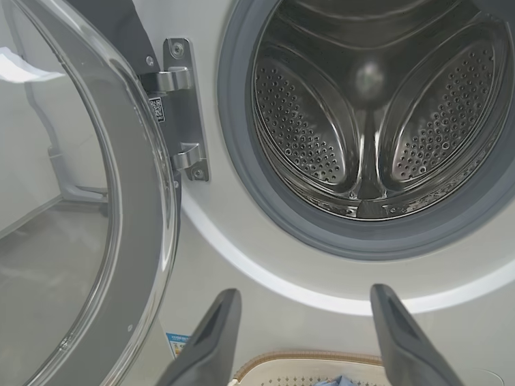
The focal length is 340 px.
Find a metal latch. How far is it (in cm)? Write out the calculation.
Pixel: (172, 88)
Edge pixels: (165, 38), (184, 171)
Size in the image = sqrt((184 - 165)^2 + (171 - 38)^2) = 134 px
True size ≈ 12.7 cm
Distance = focal length * true size / size in the image = 340 * 12.7 / 134 = 32.2 cm
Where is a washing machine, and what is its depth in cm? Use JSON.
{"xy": [178, 150], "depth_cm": 35.1}
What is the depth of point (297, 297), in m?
0.46
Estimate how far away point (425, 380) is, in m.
0.08
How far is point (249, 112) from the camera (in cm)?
35.3
